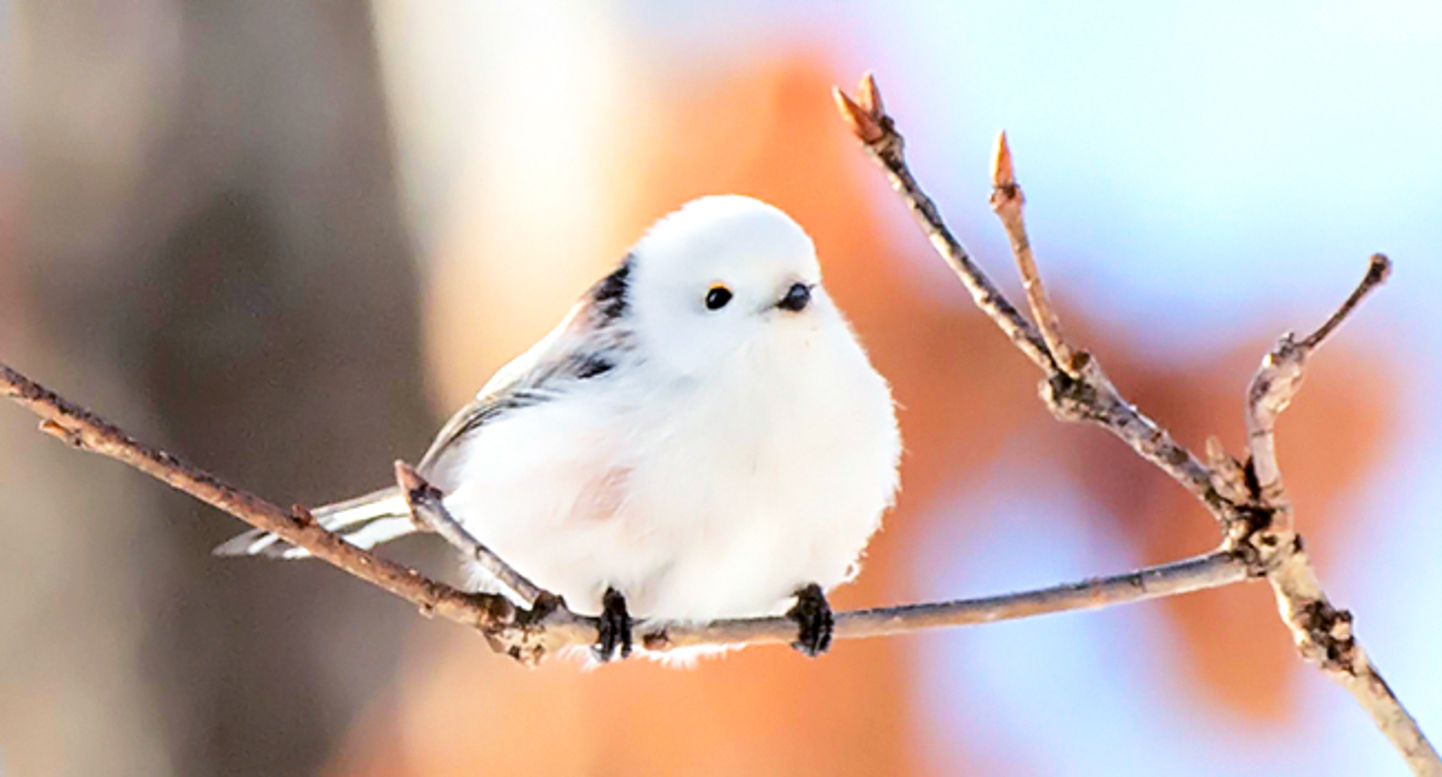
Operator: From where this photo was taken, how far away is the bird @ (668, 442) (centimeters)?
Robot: 28.0 centimeters, roughly.
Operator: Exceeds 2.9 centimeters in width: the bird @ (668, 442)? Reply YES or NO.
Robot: YES
